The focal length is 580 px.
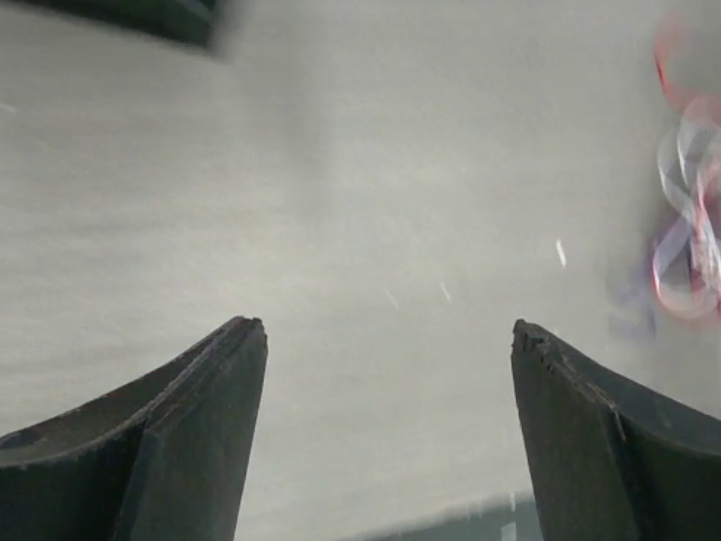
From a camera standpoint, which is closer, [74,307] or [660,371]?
[74,307]

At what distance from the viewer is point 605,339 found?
1.293 feet

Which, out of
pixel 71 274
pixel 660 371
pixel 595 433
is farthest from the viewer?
pixel 660 371

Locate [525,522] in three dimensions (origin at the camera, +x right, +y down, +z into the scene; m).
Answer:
(0.126, 0.192, 0.432)

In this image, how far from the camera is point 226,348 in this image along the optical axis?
0.12 m

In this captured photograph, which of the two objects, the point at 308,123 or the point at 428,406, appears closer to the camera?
the point at 308,123

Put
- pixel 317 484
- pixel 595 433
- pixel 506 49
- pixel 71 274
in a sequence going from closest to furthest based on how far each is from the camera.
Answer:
pixel 595 433, pixel 71 274, pixel 506 49, pixel 317 484

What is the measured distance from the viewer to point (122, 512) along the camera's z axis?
0.07m

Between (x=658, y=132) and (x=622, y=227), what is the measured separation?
0.06 meters

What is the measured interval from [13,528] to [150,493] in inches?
1.06

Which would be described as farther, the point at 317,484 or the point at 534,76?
the point at 317,484

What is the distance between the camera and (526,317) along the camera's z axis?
1.206 ft

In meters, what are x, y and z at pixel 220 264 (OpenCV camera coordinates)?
(-0.071, -0.003, 0.301)

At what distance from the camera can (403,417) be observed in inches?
14.43

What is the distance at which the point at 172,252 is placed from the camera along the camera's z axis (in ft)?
0.96

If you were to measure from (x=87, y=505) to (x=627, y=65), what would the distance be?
354 millimetres

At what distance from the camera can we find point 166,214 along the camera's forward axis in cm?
28.5

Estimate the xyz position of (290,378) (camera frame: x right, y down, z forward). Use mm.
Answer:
(-39, 62, 335)

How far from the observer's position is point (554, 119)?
1.069 feet

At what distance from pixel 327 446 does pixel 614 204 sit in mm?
237

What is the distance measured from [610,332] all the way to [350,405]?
189 millimetres

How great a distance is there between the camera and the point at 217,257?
0.982ft

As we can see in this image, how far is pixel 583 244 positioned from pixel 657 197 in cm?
6.1
